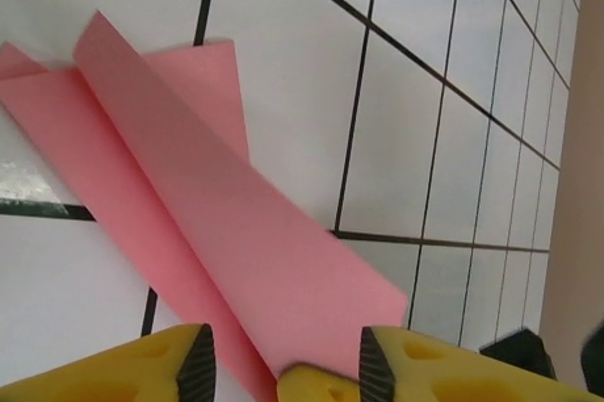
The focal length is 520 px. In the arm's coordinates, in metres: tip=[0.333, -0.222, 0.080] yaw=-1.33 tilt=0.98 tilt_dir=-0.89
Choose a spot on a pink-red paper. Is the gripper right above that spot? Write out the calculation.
Pink-red paper: pixel (143, 135)
Going straight down, the gripper lands at: (71, 273)
Error right in the image ≈ 0.020 m
Error up in the image ≈ 0.035 m
Image right, in the arm's axes = (cos(yaw), sin(yaw)) = (cos(-1.33), sin(-1.33)) = (0.238, -0.971)
Image up, in the arm's axes = (-sin(yaw), cos(yaw)) = (0.971, 0.238)
Move = error right × image right + error up × image up = 0.020 × (0.238, -0.971) + 0.035 × (0.971, 0.238) = (0.039, -0.011) m
Goal = tip + move = (0.333, -0.222) + (0.039, -0.011) = (0.372, -0.233) m
Distance to move = √(0.039² + (-0.011)²) = 0.041 m
Lined up (within 0.02 m)? 0.041 ≥ 0.02, so no
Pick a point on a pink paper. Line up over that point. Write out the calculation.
Pink paper: pixel (301, 294)
Going straight down, the gripper lands at: (71, 273)
Error right in the image ≈ 0.058 m
Error up in the image ≈ -0.015 m
Image right, in the arm's axes = (cos(yaw), sin(yaw)) = (cos(-1.33), sin(-1.33)) = (0.238, -0.971)
Image up, in the arm's axes = (-sin(yaw), cos(yaw)) = (0.971, 0.238)
Move = error right × image right + error up × image up = 0.058 × (0.238, -0.971) + (-0.015) × (0.971, 0.238) = (-0.001, -0.060) m
Goal = tip + move = (0.333, -0.222) + (-0.001, -0.060) = (0.332, -0.282) m
Distance to move = √((-0.001)² + (-0.060)²) = 0.060 m
Lined up already (within 0.02 m)? 0.060 ≥ 0.02, so no
